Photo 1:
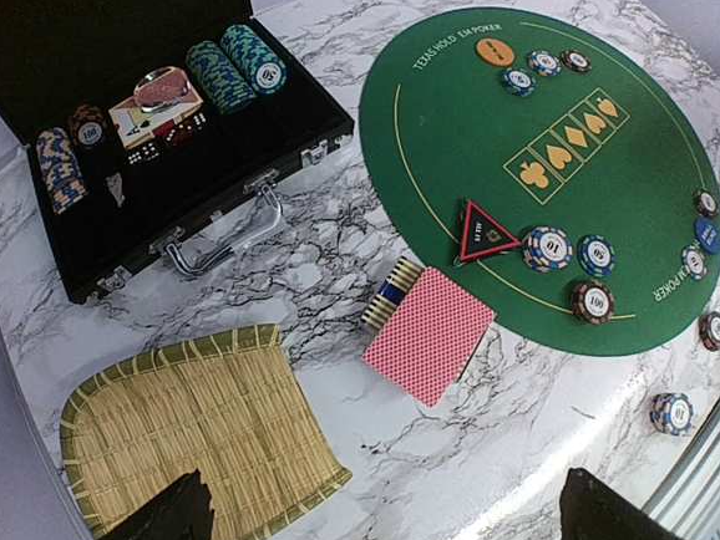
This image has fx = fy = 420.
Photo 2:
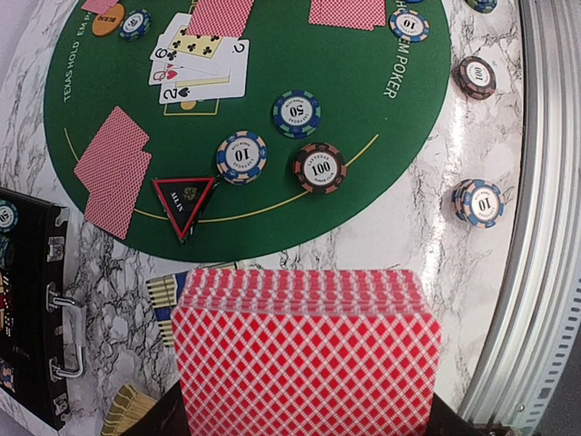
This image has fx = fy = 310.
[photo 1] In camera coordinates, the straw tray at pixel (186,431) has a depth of 29.3cm.
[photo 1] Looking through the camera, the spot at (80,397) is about 27.0cm away.
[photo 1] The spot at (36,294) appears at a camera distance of 32.9cm.
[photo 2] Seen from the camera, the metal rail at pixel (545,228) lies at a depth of 23.7cm.
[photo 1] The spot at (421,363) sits 29.4cm from the camera.
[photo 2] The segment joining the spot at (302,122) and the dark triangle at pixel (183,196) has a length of 12.0cm.
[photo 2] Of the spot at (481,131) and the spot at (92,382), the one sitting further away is the spot at (92,382).
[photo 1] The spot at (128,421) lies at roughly 28.8cm from the camera.
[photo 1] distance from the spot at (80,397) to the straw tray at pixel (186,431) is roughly 9.1cm
